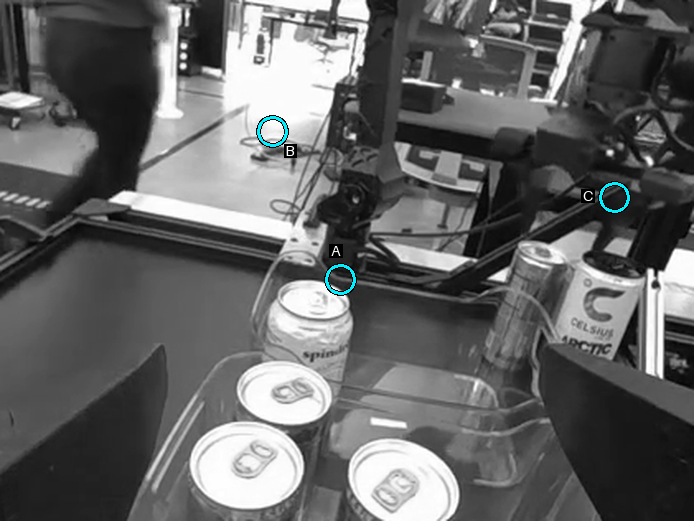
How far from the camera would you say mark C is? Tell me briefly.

Mark C sits about 0.7 m away.

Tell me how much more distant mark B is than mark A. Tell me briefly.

4.1 m.

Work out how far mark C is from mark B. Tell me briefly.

4.4 m or so.

